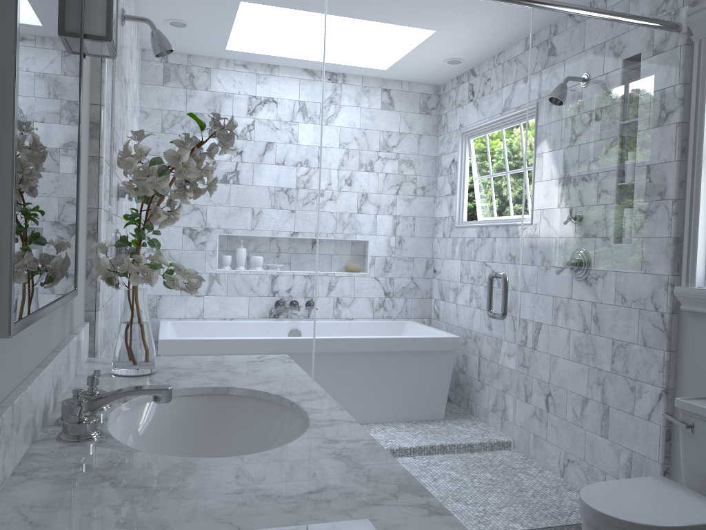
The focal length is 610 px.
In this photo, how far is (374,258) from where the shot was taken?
6.35 metres

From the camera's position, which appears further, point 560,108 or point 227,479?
point 560,108

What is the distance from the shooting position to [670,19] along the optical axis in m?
2.64

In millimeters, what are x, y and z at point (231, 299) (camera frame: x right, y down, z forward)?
(-1202, 337, 6040)

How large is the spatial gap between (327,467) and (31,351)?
609mm

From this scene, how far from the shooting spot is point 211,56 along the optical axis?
6.96 meters

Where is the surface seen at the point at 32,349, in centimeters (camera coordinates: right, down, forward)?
(-61, 16, 117)

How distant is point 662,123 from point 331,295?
3.56m

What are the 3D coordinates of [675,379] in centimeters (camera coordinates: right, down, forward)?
(138, 49, 262)

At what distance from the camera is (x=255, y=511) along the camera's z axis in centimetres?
85

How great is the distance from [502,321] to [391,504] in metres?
4.84

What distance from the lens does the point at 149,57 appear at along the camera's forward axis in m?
6.91

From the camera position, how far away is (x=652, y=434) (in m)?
4.86

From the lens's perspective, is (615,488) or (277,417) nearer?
(277,417)

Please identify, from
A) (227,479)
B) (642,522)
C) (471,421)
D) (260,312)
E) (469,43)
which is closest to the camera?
(227,479)

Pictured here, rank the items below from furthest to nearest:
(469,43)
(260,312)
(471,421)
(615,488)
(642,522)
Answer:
(469,43) > (260,312) > (471,421) > (615,488) > (642,522)

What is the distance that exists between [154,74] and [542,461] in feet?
18.5

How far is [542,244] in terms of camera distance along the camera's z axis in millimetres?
5600

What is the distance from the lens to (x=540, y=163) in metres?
5.99

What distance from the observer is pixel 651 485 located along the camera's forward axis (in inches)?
83.2

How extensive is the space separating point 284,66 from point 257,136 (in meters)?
0.98

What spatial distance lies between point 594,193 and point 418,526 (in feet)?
17.6
